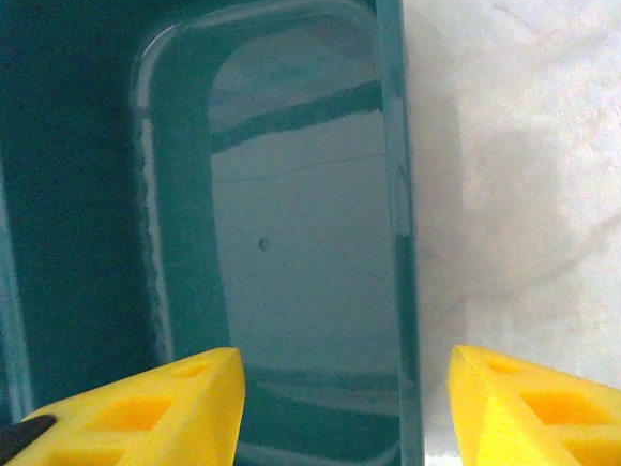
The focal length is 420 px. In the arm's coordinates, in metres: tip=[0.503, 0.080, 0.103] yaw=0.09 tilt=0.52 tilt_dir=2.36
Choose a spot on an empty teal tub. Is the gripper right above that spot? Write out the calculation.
Empty teal tub: pixel (289, 220)
Where the gripper would land: (416, 281)
Offset right in the picture ≈ -0.057 m
Offset up in the picture ≈ 0.025 m
Picture right, in the arm's axes = (cos(yaw), sin(yaw)) = (cos(0.09), sin(0.09)) = (0.996, 0.090)
Picture up, in the arm's axes = (-sin(yaw), cos(yaw)) = (-0.090, 0.996)
Move = offset right · picture right + offset up · picture up = -0.057 · (0.996, 0.090) + 0.025 · (-0.090, 0.996) = (-0.059, 0.020) m
Target = tip + move = (0.503, 0.080) + (-0.059, 0.020) = (0.444, 0.100) m
Distance to move = √((-0.059)² + 0.020²) = 0.062 m
Lined up (within 0.02 m)? 0.062 ≥ 0.02, so no
